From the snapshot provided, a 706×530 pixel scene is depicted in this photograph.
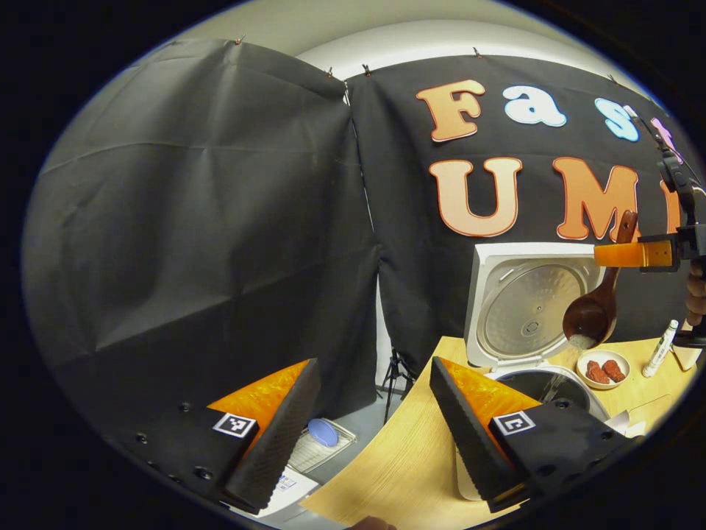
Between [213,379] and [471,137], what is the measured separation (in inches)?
46.18

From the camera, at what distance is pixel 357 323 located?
964 mm

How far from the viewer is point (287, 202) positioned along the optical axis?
627 mm

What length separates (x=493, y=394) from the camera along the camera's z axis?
8.2 cm

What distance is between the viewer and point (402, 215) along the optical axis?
37.69 inches

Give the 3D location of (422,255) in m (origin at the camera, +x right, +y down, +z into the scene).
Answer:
(0.298, -0.049, 0.979)

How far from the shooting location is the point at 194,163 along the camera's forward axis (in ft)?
1.253

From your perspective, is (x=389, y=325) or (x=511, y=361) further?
(x=389, y=325)

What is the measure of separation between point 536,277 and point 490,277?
8.0 cm

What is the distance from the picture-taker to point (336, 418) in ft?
3.498

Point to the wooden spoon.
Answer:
(592,313)

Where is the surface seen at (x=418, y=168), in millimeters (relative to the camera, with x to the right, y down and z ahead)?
(264, -451, 867)

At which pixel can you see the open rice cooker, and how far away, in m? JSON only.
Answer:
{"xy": [526, 309], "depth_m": 0.296}

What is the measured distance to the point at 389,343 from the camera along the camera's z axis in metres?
1.164

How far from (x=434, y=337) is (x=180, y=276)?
1.094 metres

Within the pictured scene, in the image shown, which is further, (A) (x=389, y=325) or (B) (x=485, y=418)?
(A) (x=389, y=325)

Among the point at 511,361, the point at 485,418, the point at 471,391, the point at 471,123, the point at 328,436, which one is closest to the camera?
the point at 485,418

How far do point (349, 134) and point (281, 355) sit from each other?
3.351 feet

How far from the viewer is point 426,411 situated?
42.0cm
